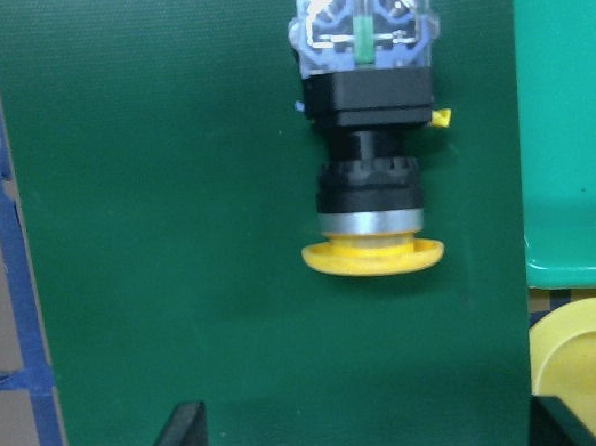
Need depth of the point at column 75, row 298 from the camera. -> 16cm
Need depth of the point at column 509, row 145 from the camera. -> 16cm
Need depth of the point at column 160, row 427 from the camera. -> 17cm
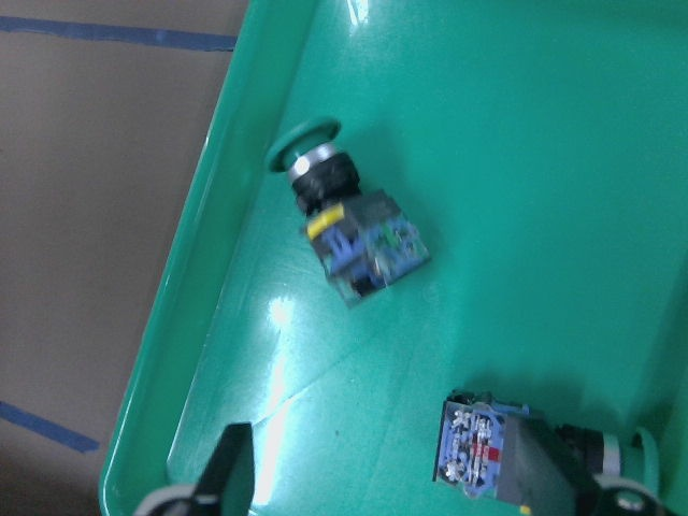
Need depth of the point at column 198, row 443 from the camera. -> 26cm
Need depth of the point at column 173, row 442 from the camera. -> 27cm
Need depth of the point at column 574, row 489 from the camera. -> 11cm
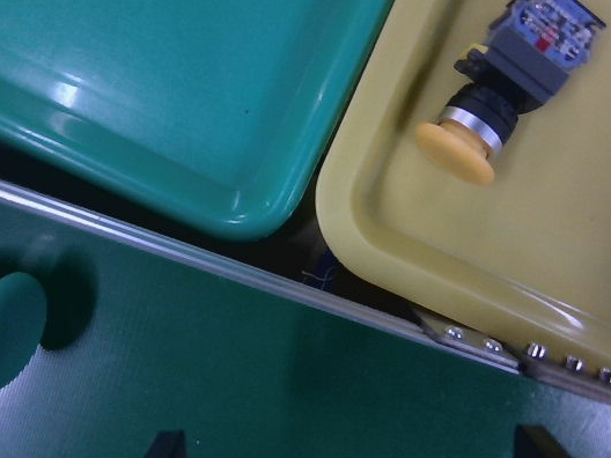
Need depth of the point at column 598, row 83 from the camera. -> 24cm
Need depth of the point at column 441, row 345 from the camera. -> 18cm
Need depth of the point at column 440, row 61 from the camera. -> 24cm
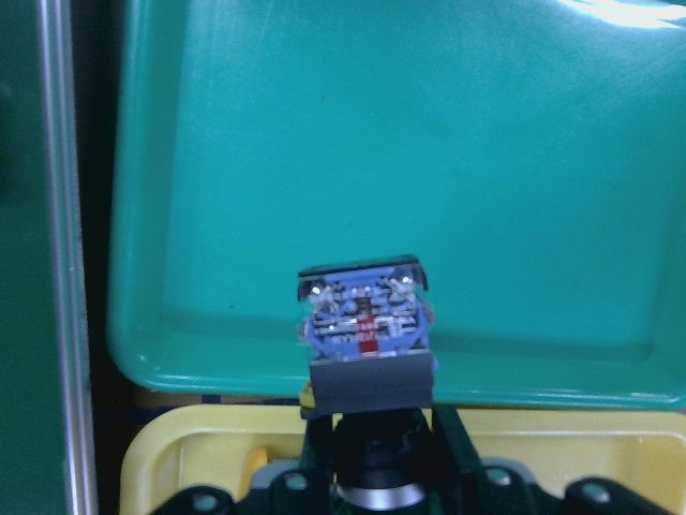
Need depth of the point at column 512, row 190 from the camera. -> 27cm
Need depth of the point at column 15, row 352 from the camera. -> 18cm
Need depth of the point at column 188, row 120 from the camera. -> 24cm
